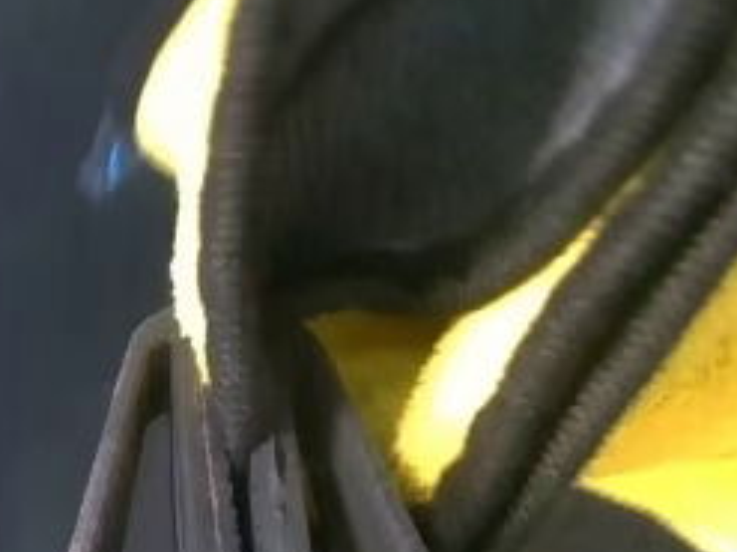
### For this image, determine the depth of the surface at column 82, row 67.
Roughly 9 in.

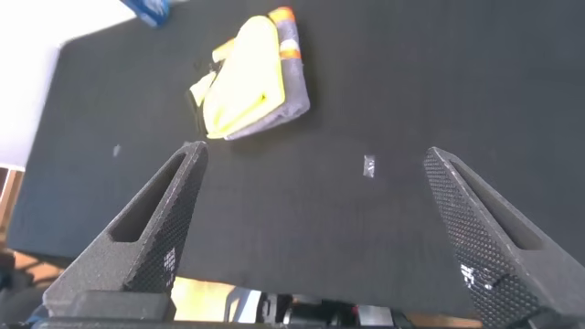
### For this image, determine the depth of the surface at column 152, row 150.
Roughly 24 in.

